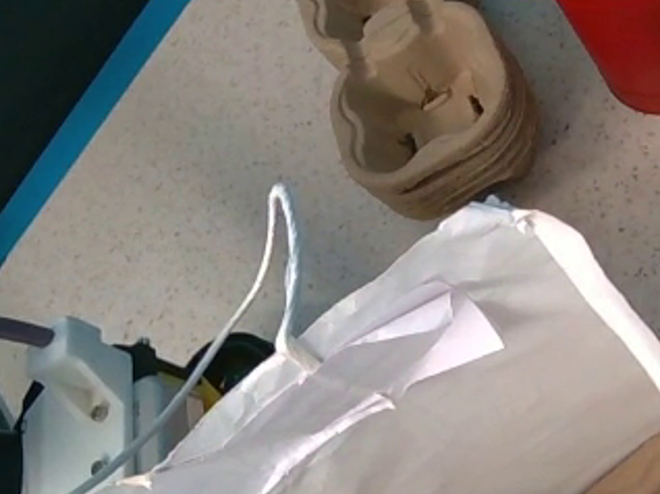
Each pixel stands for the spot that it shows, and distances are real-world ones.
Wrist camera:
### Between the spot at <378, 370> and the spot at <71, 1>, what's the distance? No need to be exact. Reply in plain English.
Straight-line distance, the spot at <378, 370> to the spot at <71, 1>: 70 cm.

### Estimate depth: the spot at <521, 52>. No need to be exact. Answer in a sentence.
The photo places the spot at <521, 52> at a depth of 53 cm.

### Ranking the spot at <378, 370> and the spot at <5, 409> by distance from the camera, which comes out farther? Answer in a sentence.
Of the spot at <378, 370> and the spot at <5, 409>, the one sitting further away is the spot at <5, 409>.

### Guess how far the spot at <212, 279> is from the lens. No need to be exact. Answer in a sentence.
The z-distance from the camera to the spot at <212, 279> is 62 cm.

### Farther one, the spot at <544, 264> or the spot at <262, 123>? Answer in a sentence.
In terms of distance to the camera, between the spot at <544, 264> and the spot at <262, 123> the larger belongs to the spot at <262, 123>.

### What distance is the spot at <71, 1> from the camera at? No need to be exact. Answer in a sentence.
The distance between the lens and the spot at <71, 1> is 81 cm.

